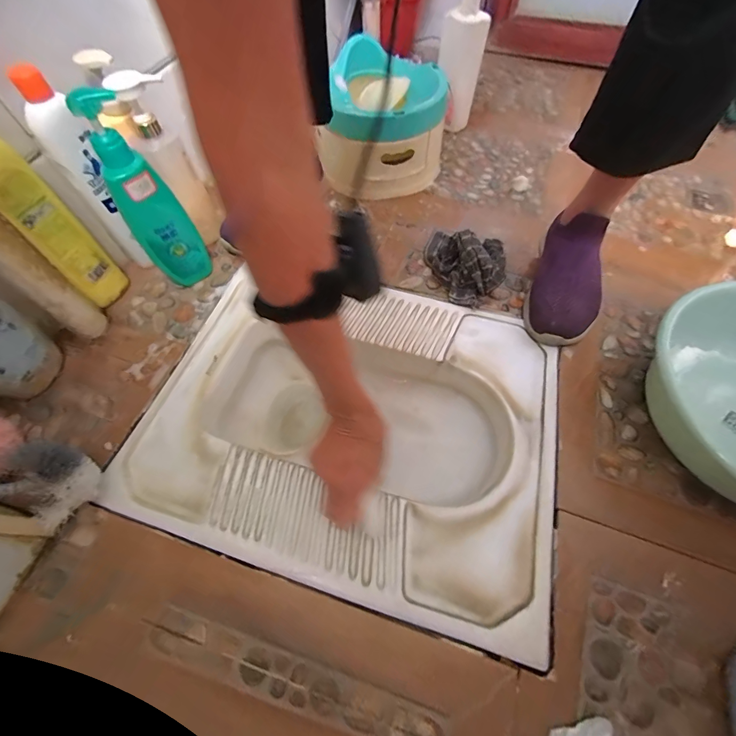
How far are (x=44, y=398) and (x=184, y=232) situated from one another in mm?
301

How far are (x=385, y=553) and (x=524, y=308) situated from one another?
397mm

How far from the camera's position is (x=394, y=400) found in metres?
0.554

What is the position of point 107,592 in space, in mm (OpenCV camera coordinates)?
(-268, 231, 352)

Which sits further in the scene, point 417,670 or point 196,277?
point 196,277

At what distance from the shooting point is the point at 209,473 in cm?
42.2

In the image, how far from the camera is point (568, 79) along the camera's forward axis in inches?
40.07

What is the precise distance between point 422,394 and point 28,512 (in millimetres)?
494

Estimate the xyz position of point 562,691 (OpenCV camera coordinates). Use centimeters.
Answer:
(17.6, 29.2, 30.8)

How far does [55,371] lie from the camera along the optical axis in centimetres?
47.0

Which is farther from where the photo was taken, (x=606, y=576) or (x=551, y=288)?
(x=551, y=288)

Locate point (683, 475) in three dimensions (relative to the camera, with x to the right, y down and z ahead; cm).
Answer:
(37.6, 12.8, 40.7)

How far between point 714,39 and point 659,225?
541 mm

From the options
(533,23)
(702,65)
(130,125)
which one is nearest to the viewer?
(702,65)

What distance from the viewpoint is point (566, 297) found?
0.483 meters

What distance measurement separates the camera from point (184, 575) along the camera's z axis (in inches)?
14.47

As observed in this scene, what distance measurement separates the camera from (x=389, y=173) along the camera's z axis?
0.742 metres

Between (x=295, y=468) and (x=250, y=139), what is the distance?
34.2 centimetres

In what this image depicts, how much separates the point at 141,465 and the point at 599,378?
608mm

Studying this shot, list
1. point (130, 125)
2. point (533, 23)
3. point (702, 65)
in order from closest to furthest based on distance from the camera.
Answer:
point (702, 65) < point (130, 125) < point (533, 23)

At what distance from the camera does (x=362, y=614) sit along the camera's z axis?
0.353 m

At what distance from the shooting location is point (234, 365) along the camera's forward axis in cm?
51.8

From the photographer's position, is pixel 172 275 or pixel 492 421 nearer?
pixel 492 421
